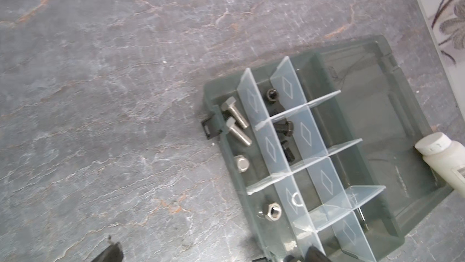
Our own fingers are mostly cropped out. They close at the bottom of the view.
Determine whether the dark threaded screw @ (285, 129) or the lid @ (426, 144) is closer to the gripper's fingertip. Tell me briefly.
The closer one is the dark threaded screw.
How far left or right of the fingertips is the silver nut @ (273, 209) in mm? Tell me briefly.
It comes to 92 mm right.
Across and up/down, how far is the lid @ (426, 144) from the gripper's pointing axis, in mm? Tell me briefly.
Move the gripper 372 mm right and 46 mm down.
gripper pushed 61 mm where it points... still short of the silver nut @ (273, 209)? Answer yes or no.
yes
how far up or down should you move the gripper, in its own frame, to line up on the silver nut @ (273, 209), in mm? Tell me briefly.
It's 107 mm down.
